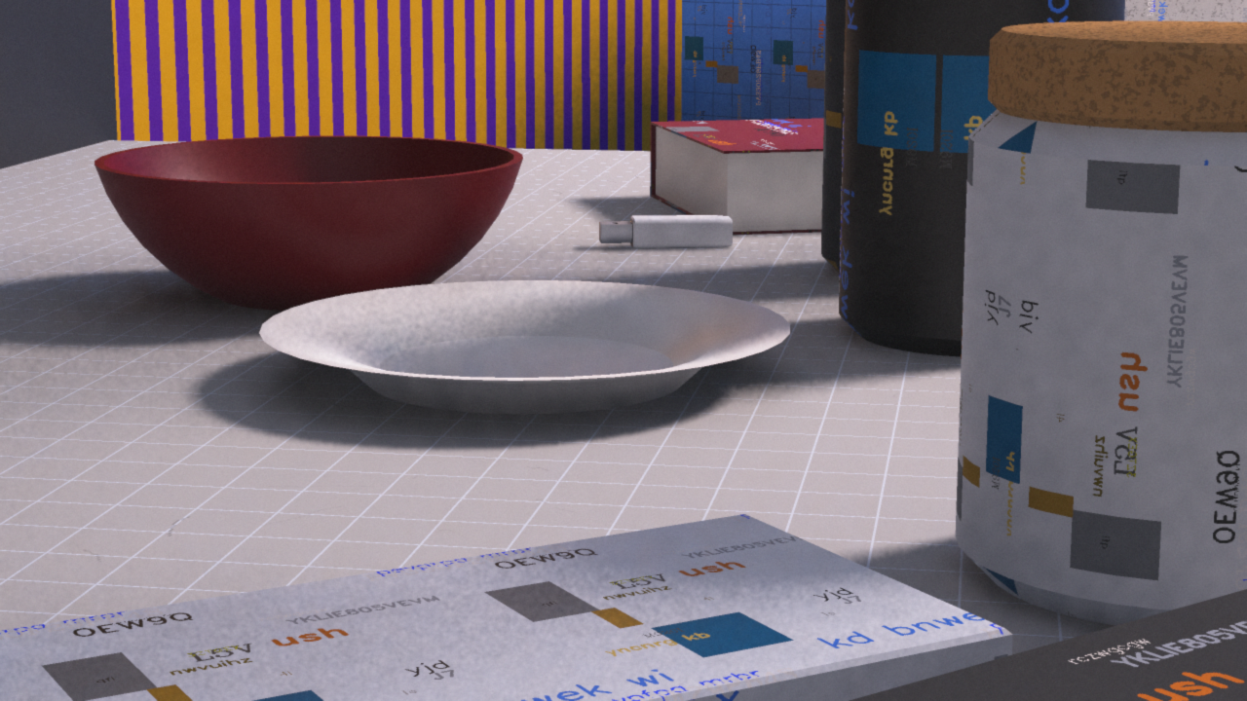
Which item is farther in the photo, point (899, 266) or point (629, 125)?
point (629, 125)

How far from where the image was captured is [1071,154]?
1.239 ft

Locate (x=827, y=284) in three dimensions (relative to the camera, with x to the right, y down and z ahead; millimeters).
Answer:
(69, -22, 745)

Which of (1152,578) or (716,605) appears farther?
(1152,578)

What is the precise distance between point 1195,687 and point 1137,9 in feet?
9.468

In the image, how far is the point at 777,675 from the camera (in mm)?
296

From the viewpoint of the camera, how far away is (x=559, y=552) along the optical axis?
35.1 cm

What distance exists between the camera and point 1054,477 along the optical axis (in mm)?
389

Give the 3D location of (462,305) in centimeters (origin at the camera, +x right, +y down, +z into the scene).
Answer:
(-4.7, -1.3, 64.3)

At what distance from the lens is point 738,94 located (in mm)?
4478

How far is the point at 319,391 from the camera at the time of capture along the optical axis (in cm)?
58.0

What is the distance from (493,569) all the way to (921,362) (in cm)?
29.6

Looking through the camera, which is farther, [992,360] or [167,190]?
[167,190]

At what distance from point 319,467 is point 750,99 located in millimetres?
4011

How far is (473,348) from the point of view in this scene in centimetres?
61.7

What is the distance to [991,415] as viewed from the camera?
0.401 metres

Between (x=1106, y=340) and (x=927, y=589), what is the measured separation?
64mm
